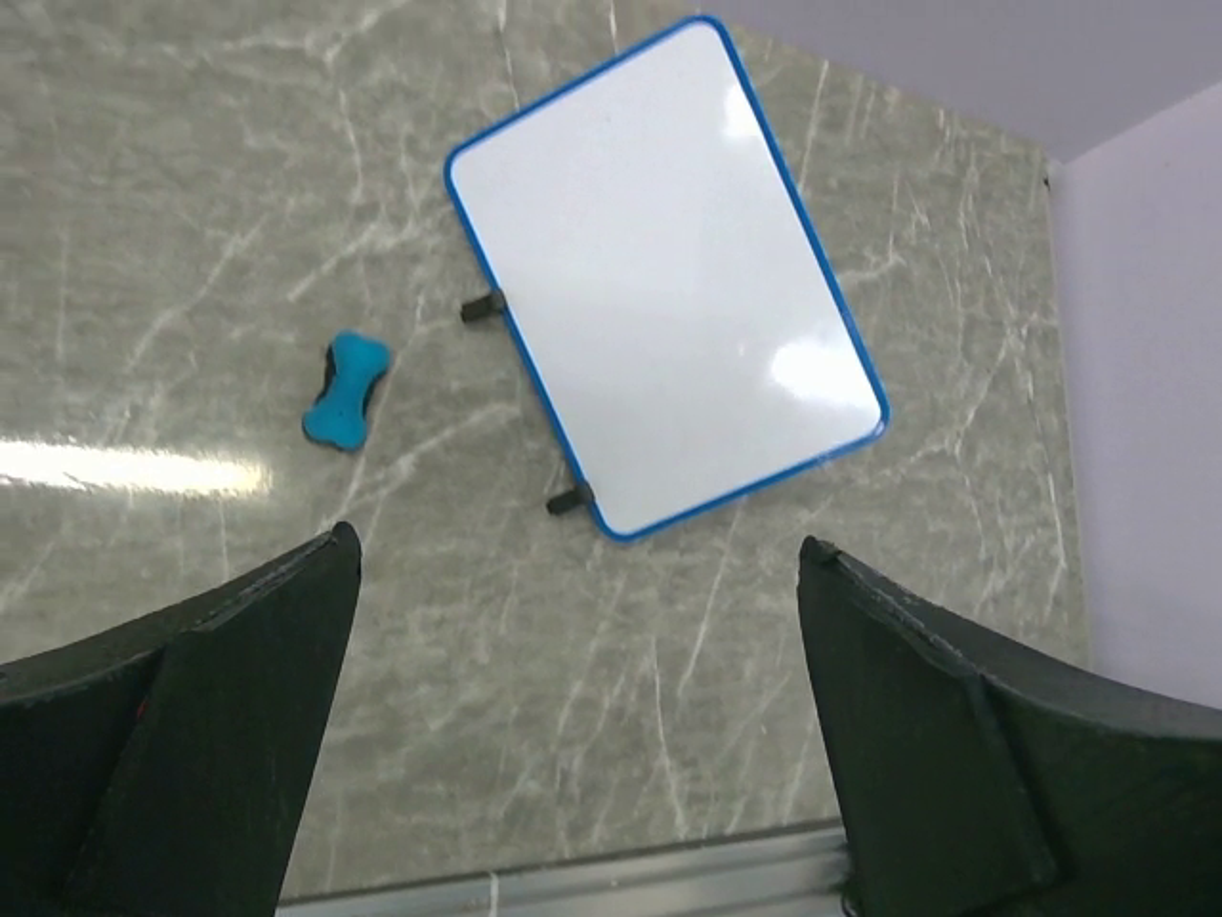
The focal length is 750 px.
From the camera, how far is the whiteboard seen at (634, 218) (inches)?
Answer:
19.7
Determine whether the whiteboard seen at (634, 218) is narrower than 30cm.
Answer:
yep
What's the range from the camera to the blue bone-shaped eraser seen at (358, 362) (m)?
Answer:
0.475
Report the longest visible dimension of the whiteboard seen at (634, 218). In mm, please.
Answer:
298
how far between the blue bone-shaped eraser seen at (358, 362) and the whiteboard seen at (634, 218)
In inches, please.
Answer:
8.1
